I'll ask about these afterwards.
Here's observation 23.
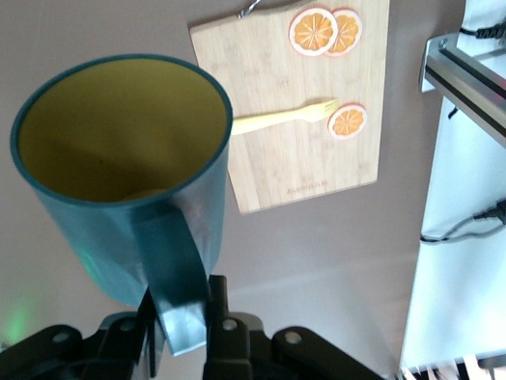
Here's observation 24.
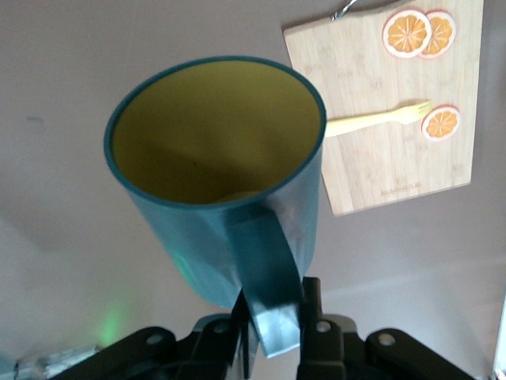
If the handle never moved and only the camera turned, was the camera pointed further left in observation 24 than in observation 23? Yes.
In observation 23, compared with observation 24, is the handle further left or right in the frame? Left.
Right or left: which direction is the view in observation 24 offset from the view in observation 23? Left.
